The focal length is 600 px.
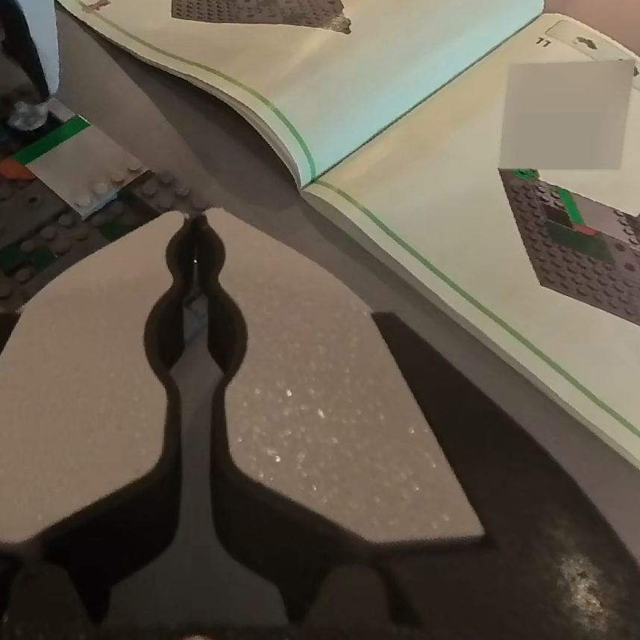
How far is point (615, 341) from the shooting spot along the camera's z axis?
219 mm

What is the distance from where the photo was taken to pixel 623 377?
0.699 feet

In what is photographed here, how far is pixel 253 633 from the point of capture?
0.055 m

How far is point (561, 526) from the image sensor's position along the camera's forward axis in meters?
0.074

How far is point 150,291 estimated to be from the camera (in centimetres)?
9.7

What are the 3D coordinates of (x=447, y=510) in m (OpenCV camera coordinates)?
(0.013, 0.020, 0.074)

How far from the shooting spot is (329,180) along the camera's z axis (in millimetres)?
225

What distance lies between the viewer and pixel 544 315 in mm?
218

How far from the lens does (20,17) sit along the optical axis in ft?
0.586

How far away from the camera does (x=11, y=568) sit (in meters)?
0.060
